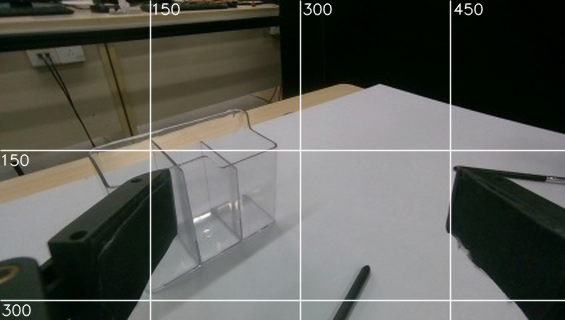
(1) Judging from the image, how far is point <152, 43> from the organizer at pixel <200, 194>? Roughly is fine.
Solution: 1358 mm.
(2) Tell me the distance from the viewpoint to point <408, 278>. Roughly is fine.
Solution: 234 mm.
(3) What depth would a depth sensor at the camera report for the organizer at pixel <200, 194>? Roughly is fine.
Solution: 207 mm.
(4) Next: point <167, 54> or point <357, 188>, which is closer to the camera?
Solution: Point <357, 188>.
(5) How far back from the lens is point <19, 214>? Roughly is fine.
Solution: 288 mm.
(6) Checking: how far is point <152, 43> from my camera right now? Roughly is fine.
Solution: 1319 mm.
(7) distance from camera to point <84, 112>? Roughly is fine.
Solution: 1226 mm.
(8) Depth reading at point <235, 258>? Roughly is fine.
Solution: 249 mm.
